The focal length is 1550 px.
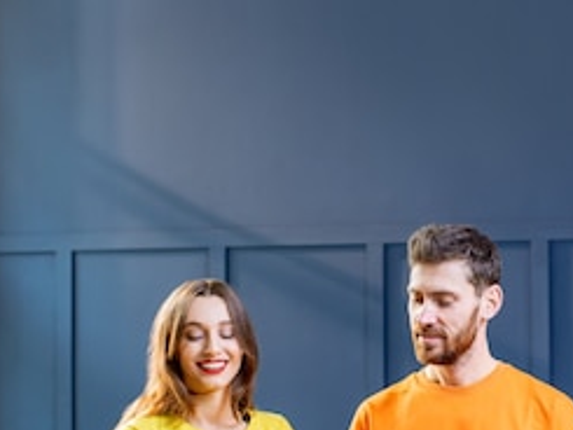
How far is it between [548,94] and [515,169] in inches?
10.6

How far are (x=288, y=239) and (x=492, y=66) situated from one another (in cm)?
89

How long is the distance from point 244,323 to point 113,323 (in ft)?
6.95

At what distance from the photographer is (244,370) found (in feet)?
11.0

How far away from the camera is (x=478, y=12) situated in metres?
5.16

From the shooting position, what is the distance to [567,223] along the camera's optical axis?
5.00m

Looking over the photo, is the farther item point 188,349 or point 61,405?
point 61,405

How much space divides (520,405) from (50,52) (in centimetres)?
278

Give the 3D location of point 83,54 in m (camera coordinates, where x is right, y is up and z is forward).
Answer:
(-0.69, 0.55, 5.46)

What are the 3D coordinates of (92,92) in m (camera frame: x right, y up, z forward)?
(-0.66, 0.42, 5.44)

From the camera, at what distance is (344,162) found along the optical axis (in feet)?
17.1

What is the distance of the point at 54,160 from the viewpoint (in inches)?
214

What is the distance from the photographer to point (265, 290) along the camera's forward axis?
5.20 metres

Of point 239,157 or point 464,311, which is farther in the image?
point 239,157

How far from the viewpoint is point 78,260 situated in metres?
5.38

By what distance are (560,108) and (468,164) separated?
0.35 metres

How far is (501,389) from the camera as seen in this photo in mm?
3241

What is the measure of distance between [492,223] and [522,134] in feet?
1.02

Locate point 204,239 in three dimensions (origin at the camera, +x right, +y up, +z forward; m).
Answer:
(-0.27, -0.08, 5.25)

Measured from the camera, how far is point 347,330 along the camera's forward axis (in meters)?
5.13
